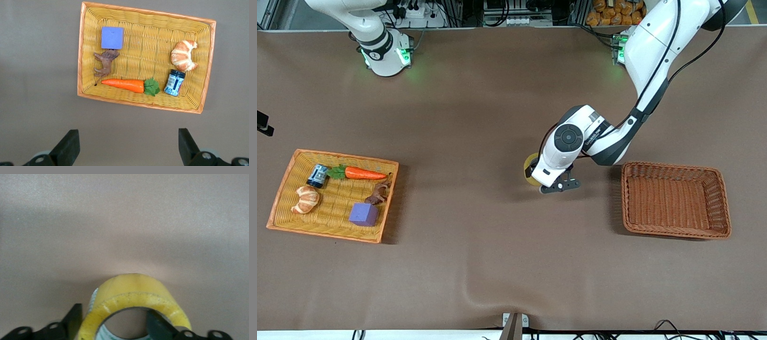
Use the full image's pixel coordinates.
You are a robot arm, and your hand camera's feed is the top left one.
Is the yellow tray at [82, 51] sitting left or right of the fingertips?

left

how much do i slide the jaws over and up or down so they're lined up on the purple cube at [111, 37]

left 2.8 inches / up 4.6 inches

